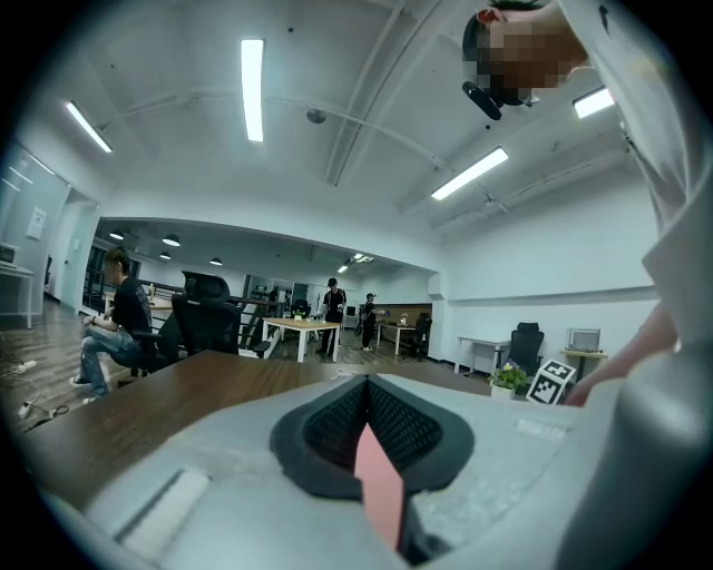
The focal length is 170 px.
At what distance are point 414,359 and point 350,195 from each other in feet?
12.85

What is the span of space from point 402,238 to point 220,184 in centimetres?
366.7

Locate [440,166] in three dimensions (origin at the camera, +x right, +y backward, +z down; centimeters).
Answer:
(121.9, -205.9, -186.0)

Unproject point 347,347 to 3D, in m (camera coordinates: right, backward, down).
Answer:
(-0.346, -4.270, 1.569)

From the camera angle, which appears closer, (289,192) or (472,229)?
(289,192)

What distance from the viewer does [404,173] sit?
2.50 metres

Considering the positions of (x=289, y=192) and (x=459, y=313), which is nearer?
(x=289, y=192)

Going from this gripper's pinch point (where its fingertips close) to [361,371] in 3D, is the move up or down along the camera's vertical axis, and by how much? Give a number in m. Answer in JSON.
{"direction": "down", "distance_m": 0.326}

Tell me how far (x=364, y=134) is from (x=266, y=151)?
1775mm

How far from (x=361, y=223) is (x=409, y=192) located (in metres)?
1.15

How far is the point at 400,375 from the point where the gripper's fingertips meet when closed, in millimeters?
694

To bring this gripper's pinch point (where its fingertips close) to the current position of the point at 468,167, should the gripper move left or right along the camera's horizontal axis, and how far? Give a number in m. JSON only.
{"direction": "right", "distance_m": 1.287}

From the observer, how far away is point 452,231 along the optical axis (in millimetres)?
3527

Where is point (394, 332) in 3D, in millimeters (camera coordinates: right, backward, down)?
(1176, -5491, 1480)

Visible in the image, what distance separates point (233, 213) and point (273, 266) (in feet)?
8.06

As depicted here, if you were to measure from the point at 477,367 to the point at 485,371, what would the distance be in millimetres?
176

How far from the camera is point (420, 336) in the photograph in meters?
3.64

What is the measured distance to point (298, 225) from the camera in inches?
104.47

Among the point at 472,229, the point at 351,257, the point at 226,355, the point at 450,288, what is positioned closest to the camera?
the point at 226,355

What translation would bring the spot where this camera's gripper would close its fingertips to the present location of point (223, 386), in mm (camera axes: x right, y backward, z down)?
(-410, -258, 236)

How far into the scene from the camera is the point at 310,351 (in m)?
3.45

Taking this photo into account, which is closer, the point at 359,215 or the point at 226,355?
the point at 226,355

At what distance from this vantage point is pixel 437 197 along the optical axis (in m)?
2.19

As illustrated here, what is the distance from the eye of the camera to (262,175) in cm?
242.7

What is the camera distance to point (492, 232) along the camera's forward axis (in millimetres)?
2576

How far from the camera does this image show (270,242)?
4.57 metres

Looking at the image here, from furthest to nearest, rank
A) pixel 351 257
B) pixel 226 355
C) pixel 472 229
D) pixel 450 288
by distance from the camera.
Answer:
1. pixel 351 257
2. pixel 450 288
3. pixel 472 229
4. pixel 226 355
